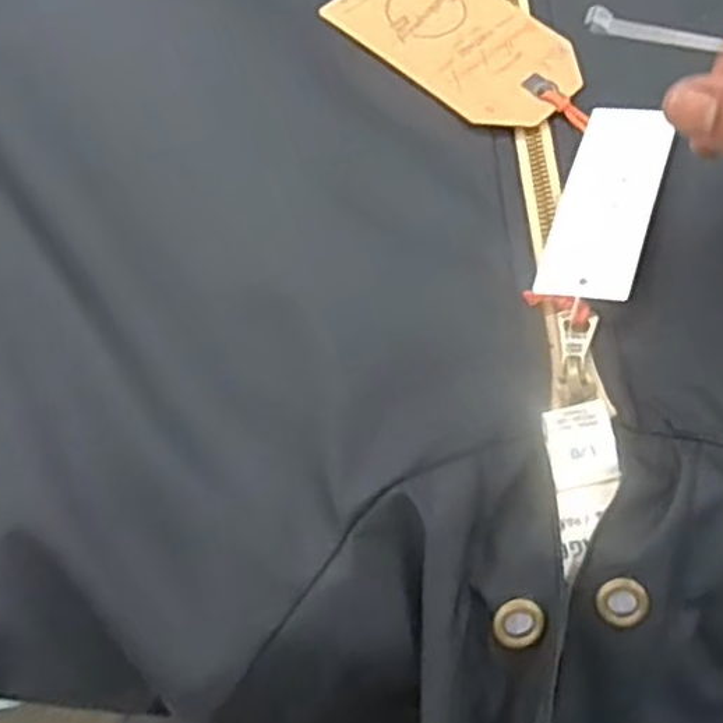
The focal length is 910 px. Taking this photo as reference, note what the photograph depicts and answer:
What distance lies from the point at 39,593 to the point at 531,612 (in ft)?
0.418

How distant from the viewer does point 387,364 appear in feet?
0.909

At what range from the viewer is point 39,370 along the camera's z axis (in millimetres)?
265

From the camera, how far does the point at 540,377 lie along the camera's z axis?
0.912 ft

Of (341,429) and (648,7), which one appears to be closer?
(341,429)

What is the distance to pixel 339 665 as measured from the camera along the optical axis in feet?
0.882

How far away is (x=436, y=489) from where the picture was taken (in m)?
0.261

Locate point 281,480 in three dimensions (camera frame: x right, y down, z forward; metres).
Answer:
(-0.021, 0.031, 0.267)

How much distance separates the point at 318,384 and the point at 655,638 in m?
0.119

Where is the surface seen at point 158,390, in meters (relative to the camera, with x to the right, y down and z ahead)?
(-0.055, 0.006, 0.271)

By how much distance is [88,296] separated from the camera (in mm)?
280

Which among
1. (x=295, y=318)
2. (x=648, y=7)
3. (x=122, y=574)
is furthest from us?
(x=648, y=7)

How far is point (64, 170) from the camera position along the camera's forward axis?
0.299m

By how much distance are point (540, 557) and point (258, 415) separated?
8.9 cm

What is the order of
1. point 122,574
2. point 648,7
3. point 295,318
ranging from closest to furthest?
point 122,574 → point 295,318 → point 648,7

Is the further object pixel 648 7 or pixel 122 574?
pixel 648 7

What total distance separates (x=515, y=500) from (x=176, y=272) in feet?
0.399

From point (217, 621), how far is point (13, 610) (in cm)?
5.0

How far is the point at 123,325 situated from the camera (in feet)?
0.909

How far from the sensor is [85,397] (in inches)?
10.46

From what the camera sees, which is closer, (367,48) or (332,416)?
(332,416)

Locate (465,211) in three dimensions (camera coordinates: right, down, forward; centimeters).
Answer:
(3.6, -5.2, 30.8)

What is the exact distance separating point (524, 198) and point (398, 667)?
0.153 m
